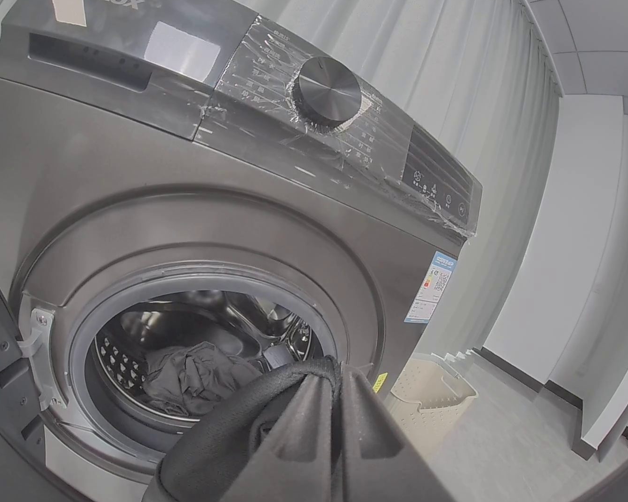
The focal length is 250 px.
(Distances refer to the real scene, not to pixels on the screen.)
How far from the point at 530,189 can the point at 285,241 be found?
7.342 ft

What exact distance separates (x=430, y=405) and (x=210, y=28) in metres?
1.150

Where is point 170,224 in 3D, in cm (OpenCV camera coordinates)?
(-11.8, -2.0, 18.6)

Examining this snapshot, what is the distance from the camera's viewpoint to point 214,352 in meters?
0.445

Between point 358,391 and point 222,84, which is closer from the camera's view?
point 358,391

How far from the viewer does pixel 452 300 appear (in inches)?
55.32

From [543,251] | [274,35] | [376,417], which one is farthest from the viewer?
[543,251]

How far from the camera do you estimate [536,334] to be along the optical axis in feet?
5.147

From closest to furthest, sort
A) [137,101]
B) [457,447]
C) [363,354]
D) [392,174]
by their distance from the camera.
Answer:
[137,101] < [392,174] < [363,354] < [457,447]

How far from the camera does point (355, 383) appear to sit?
0.249ft

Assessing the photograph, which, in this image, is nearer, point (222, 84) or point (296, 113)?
point (222, 84)

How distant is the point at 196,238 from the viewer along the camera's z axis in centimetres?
19.8

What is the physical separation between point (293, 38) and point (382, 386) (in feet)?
1.549

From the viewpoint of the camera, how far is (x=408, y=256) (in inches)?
11.51

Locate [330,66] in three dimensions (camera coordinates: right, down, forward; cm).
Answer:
(1.2, -15.6, 17.3)

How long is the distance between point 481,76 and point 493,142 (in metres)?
0.384

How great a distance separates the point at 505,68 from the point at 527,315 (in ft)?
6.503

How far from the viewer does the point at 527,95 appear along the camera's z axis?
1.193 metres

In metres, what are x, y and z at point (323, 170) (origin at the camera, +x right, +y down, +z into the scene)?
(0.008, -0.072, 0.210)

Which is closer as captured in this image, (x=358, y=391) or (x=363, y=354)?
(x=358, y=391)

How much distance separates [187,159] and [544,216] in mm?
2655

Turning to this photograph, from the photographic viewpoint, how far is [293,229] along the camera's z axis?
0.748ft

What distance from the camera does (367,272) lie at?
0.906 feet
